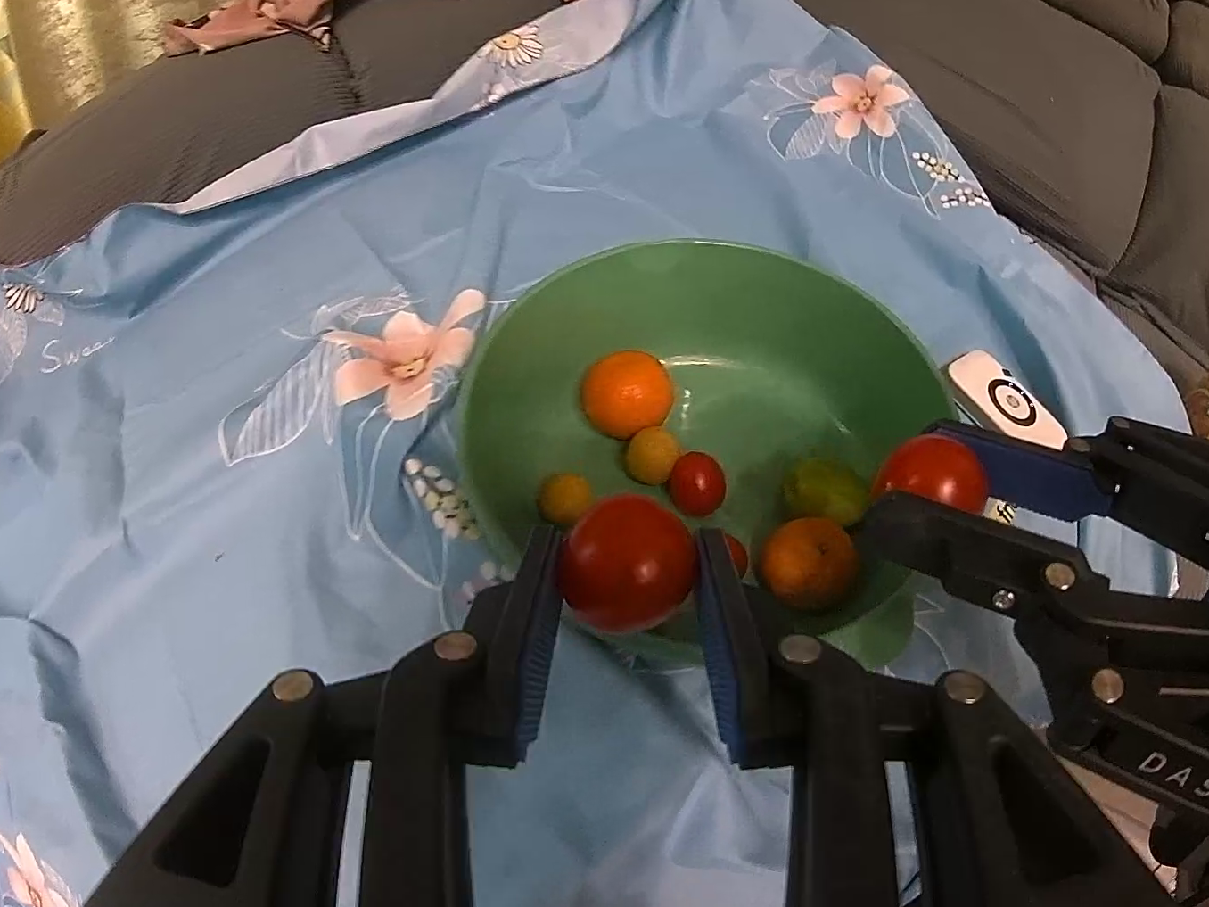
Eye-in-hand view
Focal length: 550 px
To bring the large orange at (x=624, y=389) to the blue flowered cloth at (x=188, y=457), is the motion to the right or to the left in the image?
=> left
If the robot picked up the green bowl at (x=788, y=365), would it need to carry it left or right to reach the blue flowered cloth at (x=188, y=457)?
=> left
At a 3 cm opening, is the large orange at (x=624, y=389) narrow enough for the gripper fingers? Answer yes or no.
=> no
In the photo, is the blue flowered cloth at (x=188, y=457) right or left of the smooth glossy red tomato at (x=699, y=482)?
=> left
